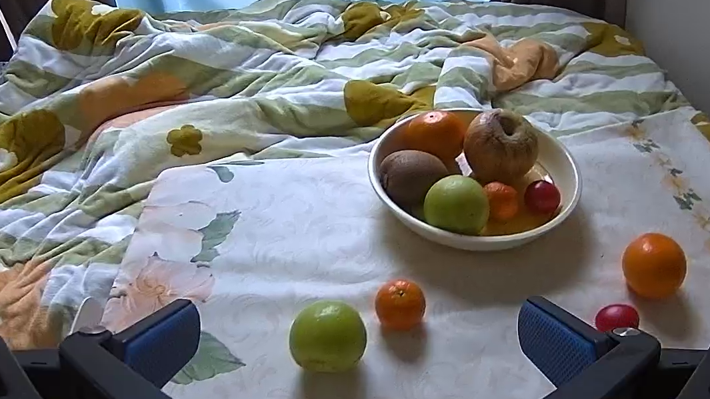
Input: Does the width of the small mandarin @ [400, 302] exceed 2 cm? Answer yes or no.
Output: yes
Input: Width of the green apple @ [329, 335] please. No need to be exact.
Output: approximately 5 cm
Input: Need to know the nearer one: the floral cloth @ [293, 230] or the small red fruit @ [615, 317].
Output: the small red fruit
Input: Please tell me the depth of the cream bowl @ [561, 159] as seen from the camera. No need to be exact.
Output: approximately 46 cm
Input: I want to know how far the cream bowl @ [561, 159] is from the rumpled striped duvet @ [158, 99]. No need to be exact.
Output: approximately 79 cm
